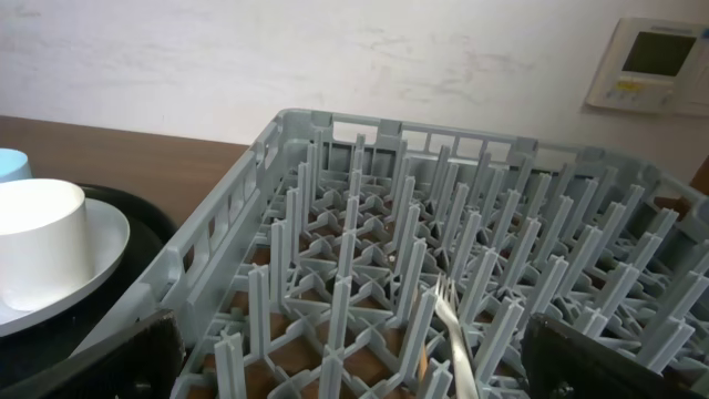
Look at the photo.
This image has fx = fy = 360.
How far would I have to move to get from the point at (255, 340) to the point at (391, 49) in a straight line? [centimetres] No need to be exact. 45
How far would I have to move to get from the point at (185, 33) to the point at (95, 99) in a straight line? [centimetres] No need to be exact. 21
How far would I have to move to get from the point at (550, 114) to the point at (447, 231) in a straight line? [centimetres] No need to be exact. 33
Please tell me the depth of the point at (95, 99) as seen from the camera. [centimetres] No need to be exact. 60
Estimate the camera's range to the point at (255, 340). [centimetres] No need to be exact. 25
